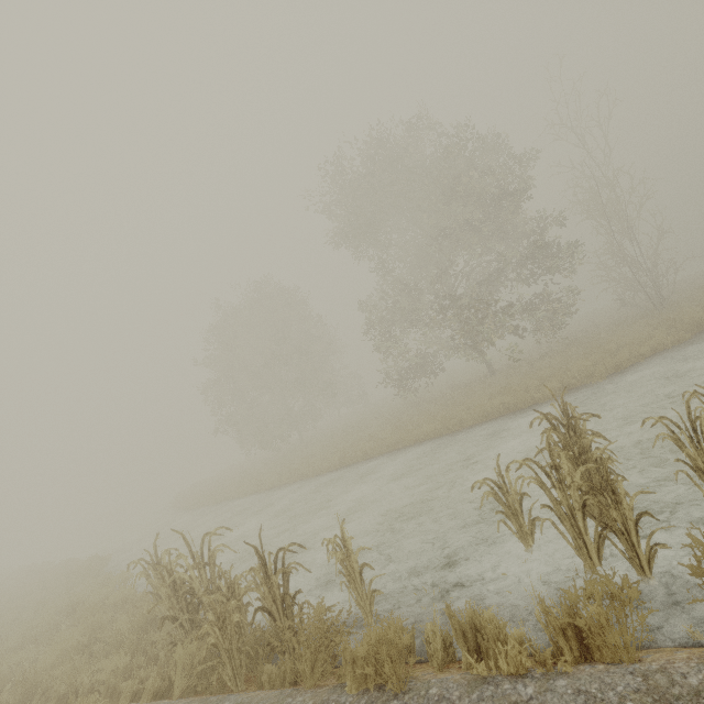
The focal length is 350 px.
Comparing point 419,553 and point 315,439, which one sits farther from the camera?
point 315,439

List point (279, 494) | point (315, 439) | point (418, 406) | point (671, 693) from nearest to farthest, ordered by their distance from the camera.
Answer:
point (671, 693) < point (279, 494) < point (418, 406) < point (315, 439)

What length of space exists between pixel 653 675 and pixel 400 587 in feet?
12.8

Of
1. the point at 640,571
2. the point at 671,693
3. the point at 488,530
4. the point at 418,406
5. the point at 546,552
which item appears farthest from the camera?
the point at 418,406

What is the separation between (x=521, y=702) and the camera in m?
2.51

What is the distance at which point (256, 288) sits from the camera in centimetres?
2867

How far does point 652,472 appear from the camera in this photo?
19.7ft

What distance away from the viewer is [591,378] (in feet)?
42.1

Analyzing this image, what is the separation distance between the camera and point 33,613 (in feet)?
38.5

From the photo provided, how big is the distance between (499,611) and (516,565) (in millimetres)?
960

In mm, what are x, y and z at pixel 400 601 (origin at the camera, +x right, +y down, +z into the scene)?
(739, 3760, 5312)

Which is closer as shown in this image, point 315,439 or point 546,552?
point 546,552

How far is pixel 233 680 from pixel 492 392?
607 inches

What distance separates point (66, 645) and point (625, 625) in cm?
996

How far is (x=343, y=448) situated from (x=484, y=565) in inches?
519

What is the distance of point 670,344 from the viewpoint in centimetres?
1302

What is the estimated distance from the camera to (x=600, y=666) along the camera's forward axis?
262 cm

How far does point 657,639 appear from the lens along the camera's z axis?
127 inches

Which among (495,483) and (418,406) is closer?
(495,483)

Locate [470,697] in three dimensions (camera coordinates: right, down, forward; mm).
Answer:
(906, 2651, 2697)

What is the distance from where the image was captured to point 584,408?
34.4ft
